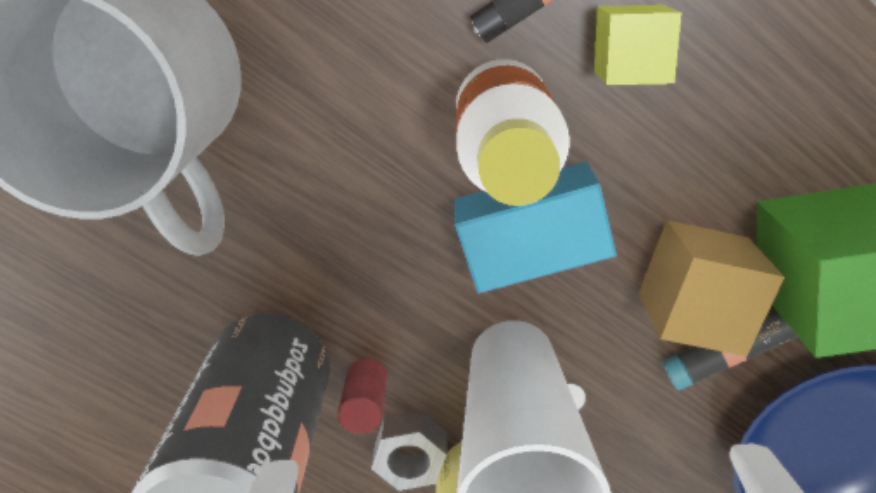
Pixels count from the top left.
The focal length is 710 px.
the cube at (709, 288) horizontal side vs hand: right
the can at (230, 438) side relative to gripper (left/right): left
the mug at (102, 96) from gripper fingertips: 29 cm
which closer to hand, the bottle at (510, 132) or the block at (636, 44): the bottle
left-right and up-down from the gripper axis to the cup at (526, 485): 2 cm to the right, 16 cm down
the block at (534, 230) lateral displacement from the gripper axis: 3 cm to the right
